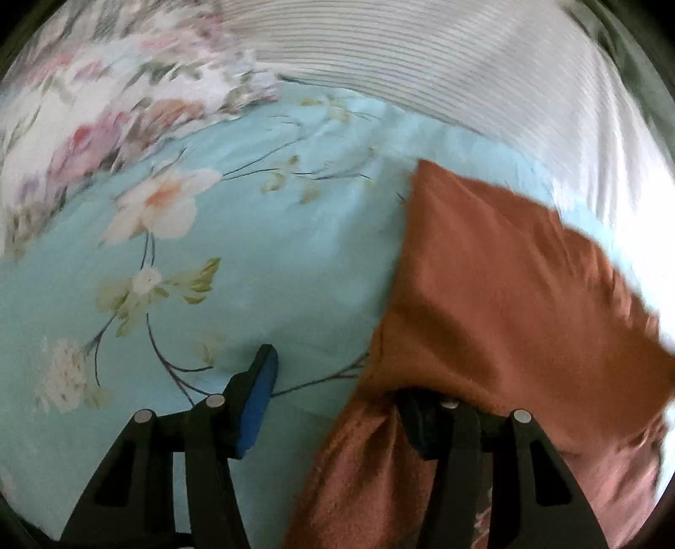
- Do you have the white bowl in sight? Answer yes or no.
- no
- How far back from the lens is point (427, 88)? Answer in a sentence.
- It's about 26.0 cm away.
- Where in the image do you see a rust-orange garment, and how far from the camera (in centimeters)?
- (506, 287), 15.2 cm
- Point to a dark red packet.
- This photo doesn't show any dark red packet.
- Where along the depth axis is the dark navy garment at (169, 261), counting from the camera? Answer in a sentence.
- I don't see the dark navy garment anywhere in the frame.
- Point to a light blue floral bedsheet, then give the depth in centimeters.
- (253, 254), 15.5 cm
